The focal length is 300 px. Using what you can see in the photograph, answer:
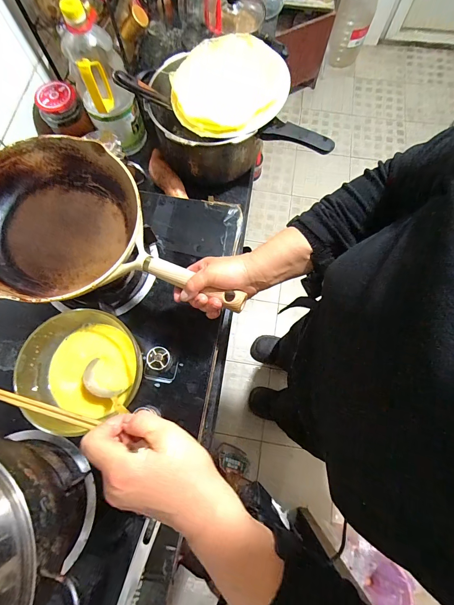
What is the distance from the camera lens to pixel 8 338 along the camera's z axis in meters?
0.515

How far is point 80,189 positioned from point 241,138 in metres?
0.308

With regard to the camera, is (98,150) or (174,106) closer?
(98,150)

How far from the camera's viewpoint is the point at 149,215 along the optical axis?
1.892 feet

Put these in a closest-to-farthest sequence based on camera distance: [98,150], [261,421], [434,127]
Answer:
[98,150], [261,421], [434,127]

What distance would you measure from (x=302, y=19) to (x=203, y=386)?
1791mm

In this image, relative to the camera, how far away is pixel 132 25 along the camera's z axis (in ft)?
1.933

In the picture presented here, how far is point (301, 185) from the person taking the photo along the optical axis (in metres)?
1.524

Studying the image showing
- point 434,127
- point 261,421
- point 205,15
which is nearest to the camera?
point 205,15

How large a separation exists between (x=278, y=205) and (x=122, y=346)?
4.210 feet

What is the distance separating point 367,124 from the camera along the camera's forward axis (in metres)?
1.625

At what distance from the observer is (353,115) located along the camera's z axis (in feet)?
5.354

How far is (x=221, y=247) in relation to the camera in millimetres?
567

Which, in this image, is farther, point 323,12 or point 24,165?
point 323,12

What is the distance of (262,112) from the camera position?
0.558m

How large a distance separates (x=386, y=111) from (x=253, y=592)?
2101 mm

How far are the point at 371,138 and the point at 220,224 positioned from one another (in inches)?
56.42

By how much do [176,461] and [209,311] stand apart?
21.7 cm

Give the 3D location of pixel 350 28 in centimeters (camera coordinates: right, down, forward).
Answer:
(65.0, -143.7, 154.3)

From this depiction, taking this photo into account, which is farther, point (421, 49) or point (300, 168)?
point (421, 49)

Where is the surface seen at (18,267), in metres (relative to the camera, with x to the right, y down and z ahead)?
(-0.334, -0.056, 0.475)

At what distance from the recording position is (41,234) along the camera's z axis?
486 millimetres

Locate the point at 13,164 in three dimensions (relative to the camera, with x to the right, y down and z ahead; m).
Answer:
(-0.345, -0.223, 0.477)
